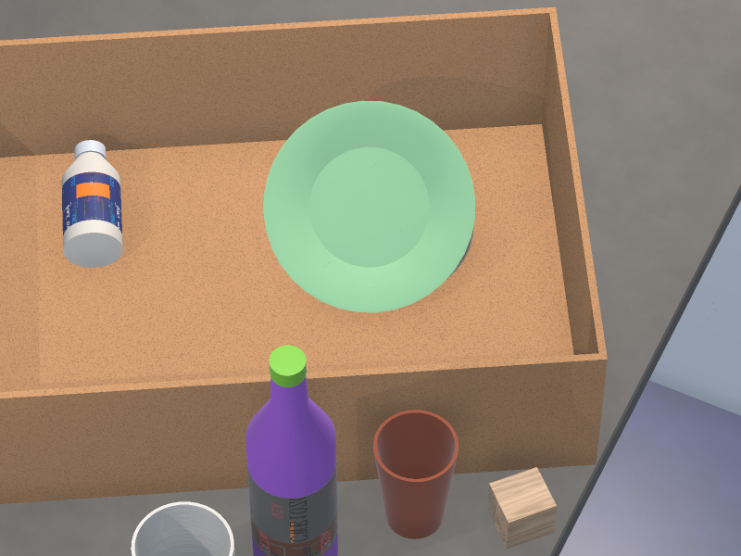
Seen from the camera, the cup at (415, 470) lies at a depth of 2.76 meters.
Seen from the camera, the block at (521, 507) lies at a depth of 2.73 meters.
Seen from the camera, the plate at (369, 207) lies at a depth of 2.90 meters.
Seen from the camera, the spot at (631, 121) lies at a depth of 3.04 meters.
Seen from the camera, the bottle at (292, 466) lies at a depth of 2.58 meters.
Seen from the camera, the spot at (633, 434) lies at a depth of 3.91 meters.
From the look of it, the spot at (64, 164) is 3.00 meters from the camera.
The segment joining the bottle at (292, 466) and the block at (521, 507) has a length of 0.25 meters.
